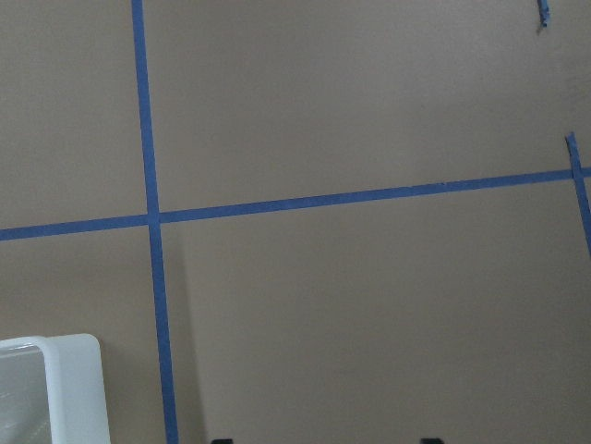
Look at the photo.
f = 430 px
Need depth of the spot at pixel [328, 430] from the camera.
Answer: About 36.4 cm from the camera.
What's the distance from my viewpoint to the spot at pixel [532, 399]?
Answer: Roughly 38.0 cm from the viewpoint.
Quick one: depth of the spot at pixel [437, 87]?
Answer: I'd say 41.4 cm.
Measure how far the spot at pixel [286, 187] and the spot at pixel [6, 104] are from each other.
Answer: About 26.1 cm apart.
